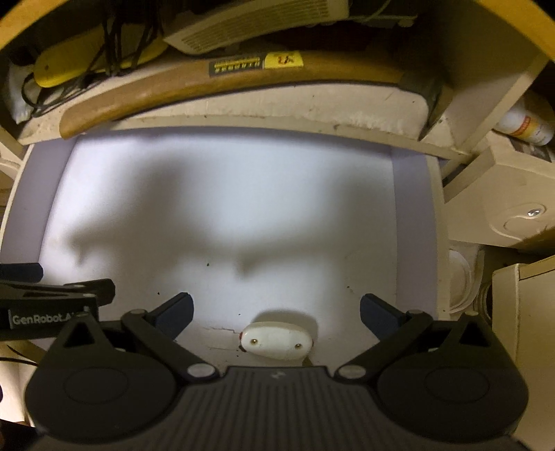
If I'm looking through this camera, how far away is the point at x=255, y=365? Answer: 19.9 cm.
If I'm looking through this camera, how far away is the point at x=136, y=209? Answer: 23.5 cm.
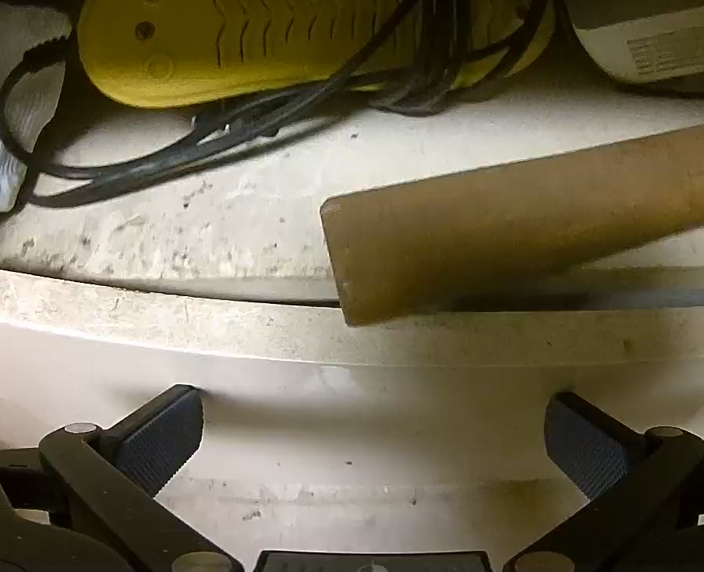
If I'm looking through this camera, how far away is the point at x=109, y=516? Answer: 7.1 cm.
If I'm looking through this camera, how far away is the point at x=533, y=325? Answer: 12.3 cm.
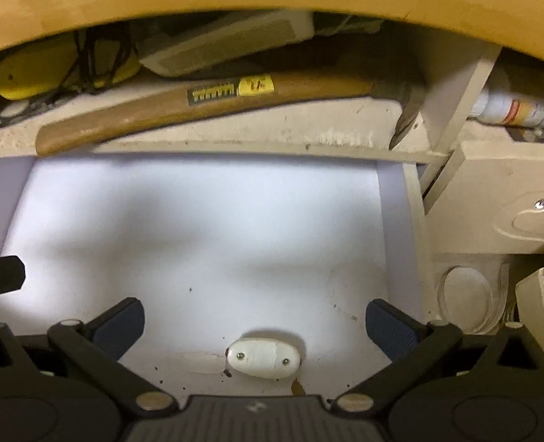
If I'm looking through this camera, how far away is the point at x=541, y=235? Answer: 29.5 cm.
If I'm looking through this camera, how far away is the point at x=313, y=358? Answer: 26.2 cm.
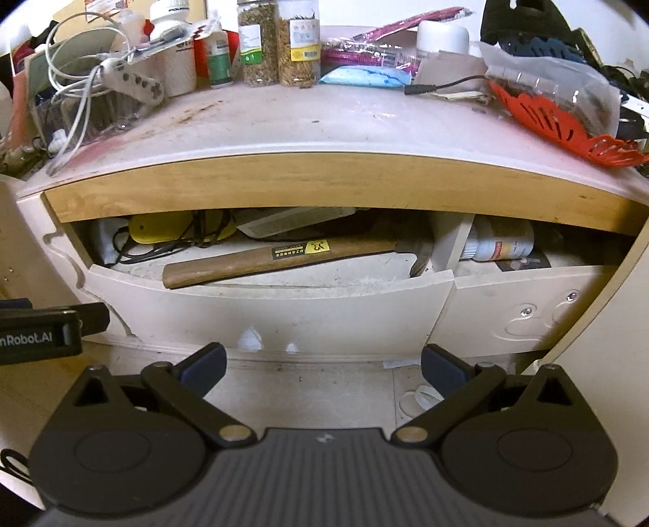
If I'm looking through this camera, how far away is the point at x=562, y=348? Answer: 28.9 cm.
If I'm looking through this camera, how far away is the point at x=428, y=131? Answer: 22.5 cm.
